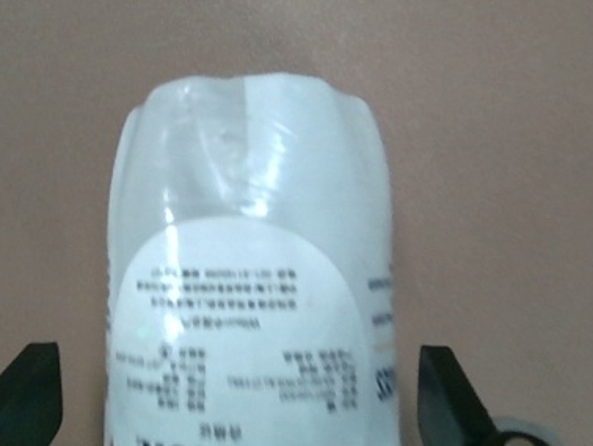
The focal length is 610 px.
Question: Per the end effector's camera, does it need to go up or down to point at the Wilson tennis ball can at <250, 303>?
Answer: Up.

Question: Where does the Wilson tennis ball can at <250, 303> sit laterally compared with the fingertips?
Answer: 4 mm to the right.

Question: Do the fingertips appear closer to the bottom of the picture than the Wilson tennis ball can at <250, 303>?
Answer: Yes.

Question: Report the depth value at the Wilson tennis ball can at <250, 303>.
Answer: Around 130 mm.

